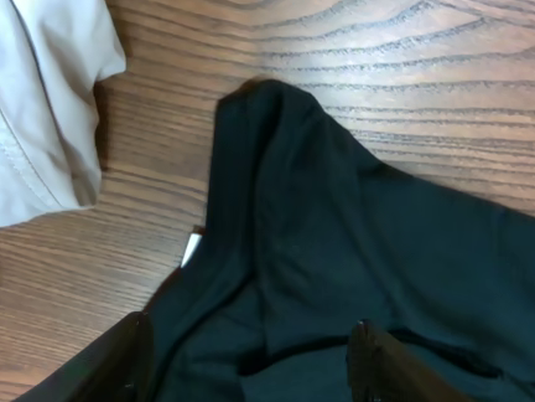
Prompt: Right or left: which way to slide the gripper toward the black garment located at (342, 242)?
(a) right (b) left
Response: a

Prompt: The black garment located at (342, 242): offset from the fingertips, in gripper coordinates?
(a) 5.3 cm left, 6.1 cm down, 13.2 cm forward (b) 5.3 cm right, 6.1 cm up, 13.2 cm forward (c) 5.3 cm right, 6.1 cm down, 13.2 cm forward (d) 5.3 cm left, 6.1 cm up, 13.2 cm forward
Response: c

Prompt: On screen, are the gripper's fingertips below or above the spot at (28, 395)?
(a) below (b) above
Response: b

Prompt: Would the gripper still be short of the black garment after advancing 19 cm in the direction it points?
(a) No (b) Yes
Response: a

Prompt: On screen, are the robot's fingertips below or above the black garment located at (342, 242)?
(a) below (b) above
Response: a

